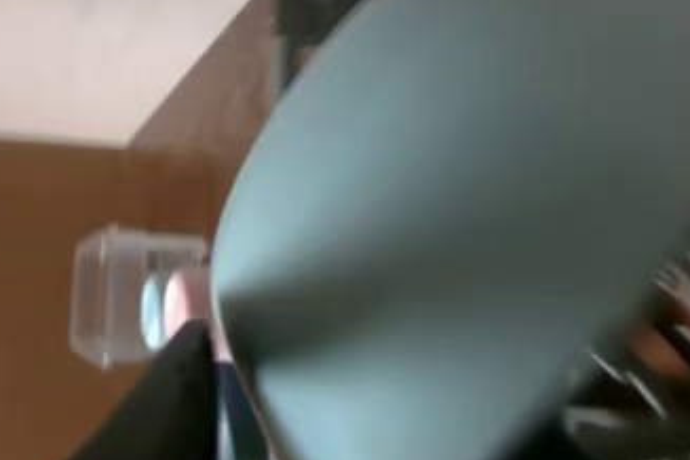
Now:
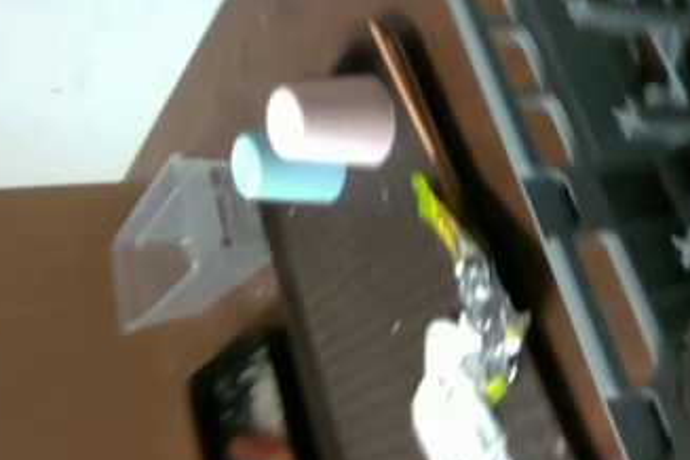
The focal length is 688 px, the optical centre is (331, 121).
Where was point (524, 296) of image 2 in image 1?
out of view
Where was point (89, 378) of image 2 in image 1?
[55, 341]
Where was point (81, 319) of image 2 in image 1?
[57, 281]
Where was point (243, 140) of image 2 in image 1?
[154, 279]
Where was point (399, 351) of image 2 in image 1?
out of view
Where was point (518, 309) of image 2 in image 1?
out of view
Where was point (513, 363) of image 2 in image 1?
out of view
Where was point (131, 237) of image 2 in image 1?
[95, 246]
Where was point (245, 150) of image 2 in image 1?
[153, 293]
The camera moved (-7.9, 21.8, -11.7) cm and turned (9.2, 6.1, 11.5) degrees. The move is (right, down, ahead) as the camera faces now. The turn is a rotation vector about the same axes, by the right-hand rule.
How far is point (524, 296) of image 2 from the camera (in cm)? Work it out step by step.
Same point in image 1: out of view, so can't triangulate
Depth ≈ 43.8 cm
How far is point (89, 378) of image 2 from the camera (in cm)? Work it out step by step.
Same point in image 1: (55, 341)
Lens distortion: small
Corrected for the turn = (55, 341) rotated by (-9.2, -6.1, -11.5) degrees = (9, 552)
Shift in y = 552 − 378 = 174 px
Pixels from centre = 552 − 121 = 431 px
Depth = (focal length × move down − pixels from centre × move ahead) / shift = (688 × 21.8 − 431 × (-11.7)) / 174 = (14998.4 − (-5042.7)) / 174 = 20041.1 / 174 = 115.2 cm
